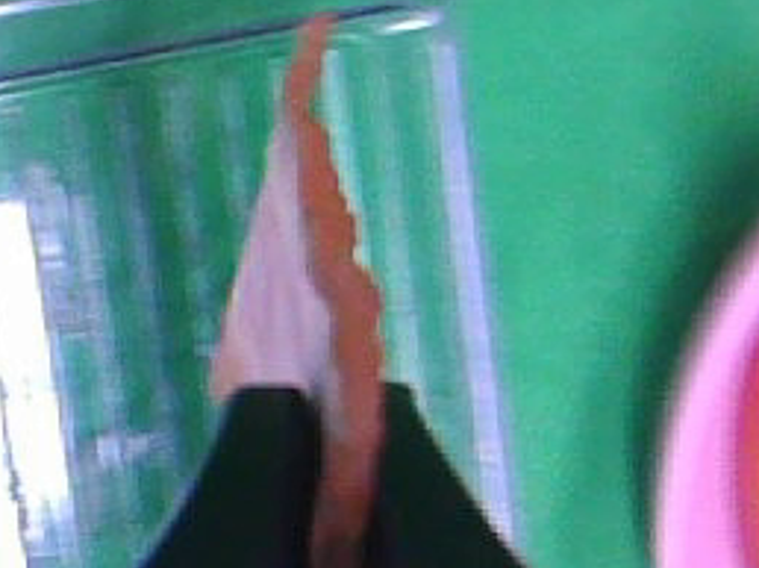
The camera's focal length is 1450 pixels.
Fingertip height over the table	184 mm
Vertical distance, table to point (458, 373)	0 mm
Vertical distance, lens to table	299 mm
